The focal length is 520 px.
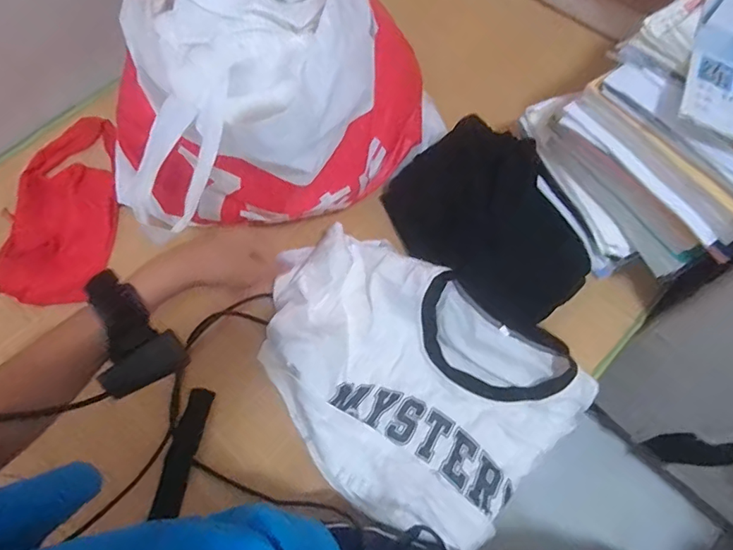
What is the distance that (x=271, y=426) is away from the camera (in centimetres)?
60.2

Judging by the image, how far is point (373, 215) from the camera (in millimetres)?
720

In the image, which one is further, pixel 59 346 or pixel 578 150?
pixel 578 150

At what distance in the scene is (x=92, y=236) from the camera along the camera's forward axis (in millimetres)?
668

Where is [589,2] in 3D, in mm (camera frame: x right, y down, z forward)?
(350, -427, 812)

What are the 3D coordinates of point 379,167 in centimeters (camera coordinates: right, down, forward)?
(1.6, -13.5, 65.3)

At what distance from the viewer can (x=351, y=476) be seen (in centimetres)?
56.0

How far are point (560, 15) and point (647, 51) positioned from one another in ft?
1.190

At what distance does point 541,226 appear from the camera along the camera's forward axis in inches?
24.82

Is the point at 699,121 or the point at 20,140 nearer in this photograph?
the point at 699,121

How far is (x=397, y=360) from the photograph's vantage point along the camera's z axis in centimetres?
62.3

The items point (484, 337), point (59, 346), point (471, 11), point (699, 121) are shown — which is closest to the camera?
point (59, 346)

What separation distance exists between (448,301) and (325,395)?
0.582 feet

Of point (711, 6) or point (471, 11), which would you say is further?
point (471, 11)

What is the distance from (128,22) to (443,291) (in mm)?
432

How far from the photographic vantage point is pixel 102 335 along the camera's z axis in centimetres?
43.0

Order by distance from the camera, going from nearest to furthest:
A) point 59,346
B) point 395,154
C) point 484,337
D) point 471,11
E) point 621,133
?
point 59,346 < point 621,133 < point 484,337 < point 395,154 < point 471,11

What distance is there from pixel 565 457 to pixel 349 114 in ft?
2.957

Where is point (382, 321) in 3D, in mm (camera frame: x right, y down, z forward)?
(20, 58, 632)

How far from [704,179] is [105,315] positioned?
0.564 meters

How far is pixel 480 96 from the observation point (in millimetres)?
932

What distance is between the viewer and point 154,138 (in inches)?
17.20

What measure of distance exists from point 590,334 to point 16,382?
23.75 inches
